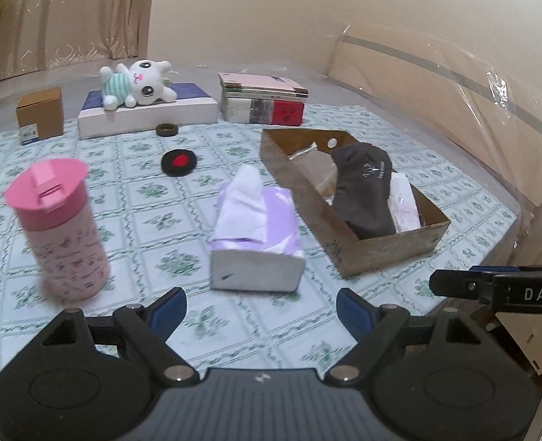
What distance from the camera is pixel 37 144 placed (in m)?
0.49

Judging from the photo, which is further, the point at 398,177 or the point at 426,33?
the point at 426,33

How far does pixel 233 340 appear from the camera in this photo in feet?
0.87

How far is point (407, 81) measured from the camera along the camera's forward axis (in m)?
1.29

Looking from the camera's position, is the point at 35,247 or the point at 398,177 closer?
the point at 35,247

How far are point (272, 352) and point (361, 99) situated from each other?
1.40 meters

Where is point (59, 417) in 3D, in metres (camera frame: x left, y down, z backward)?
(0.043, 0.041, -0.035)

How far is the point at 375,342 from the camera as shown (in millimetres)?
70

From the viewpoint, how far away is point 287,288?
12.35 inches

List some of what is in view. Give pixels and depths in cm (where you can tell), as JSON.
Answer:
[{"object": "dark ring", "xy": [167, 129]}, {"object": "white packet", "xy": [405, 203], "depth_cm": 41.6}, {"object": "brown cardboard box", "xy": [383, 248], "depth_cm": 34.9}, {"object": "pink tumbler", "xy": [61, 229], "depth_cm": 20.7}, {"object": "black-and-red disc", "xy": [180, 161], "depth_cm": 50.0}, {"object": "small carton", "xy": [40, 116], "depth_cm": 48.1}]

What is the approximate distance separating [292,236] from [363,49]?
1.72 metres

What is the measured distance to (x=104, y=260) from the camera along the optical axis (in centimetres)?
28.2

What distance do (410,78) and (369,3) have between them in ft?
2.15

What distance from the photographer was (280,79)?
2.676ft

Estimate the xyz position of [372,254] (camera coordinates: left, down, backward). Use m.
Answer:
(-0.131, 0.044, -0.348)

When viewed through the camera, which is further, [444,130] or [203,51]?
[203,51]

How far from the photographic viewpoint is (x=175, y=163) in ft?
1.61

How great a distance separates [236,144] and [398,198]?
1.198 ft
